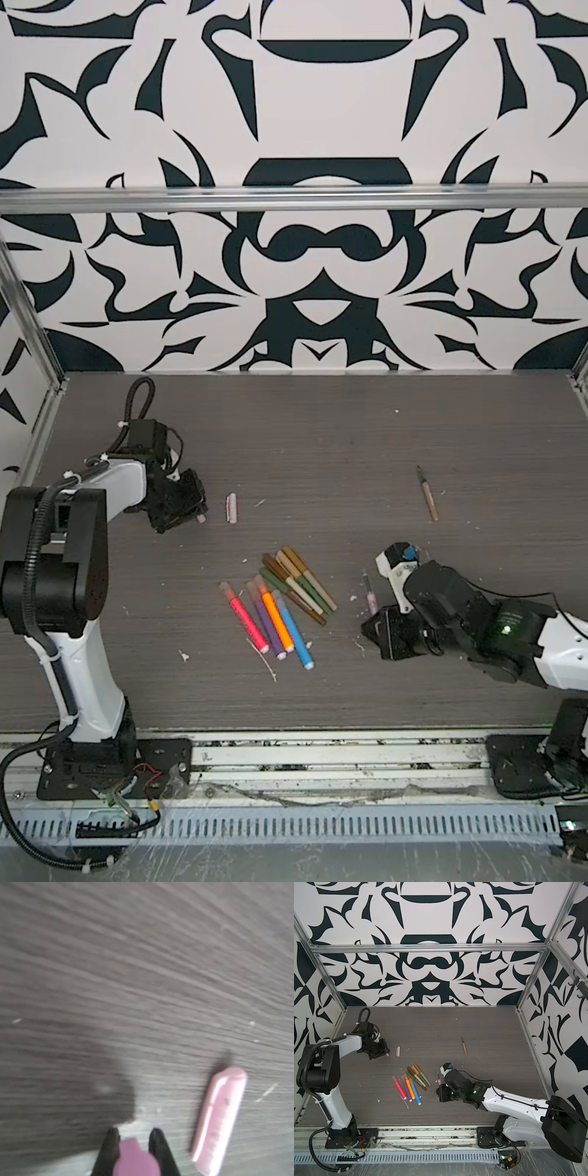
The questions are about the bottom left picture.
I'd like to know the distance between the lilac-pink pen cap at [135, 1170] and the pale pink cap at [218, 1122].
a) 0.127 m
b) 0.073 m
b)
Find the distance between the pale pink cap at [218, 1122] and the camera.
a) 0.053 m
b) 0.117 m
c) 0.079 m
b)
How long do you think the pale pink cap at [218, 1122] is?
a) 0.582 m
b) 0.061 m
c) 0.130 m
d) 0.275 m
b)
